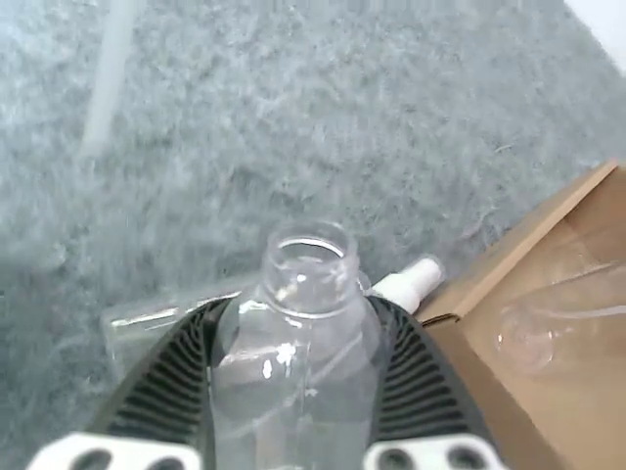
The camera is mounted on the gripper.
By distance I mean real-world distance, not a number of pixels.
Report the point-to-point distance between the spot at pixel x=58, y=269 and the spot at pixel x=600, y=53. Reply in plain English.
About 426 millimeters.

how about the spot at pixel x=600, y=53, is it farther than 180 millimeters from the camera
Yes

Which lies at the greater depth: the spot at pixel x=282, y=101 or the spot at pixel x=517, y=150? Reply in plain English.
The more distant is the spot at pixel x=517, y=150.

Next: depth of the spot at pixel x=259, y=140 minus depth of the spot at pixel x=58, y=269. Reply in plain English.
Around 52 millimeters deeper.

